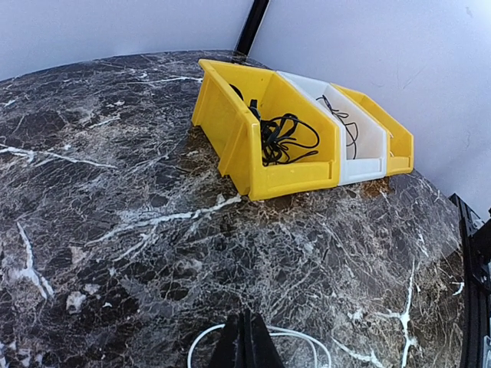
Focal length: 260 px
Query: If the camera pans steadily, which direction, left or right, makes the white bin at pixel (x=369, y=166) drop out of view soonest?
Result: Left.
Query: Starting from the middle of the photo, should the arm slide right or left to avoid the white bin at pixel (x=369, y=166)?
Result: Left.
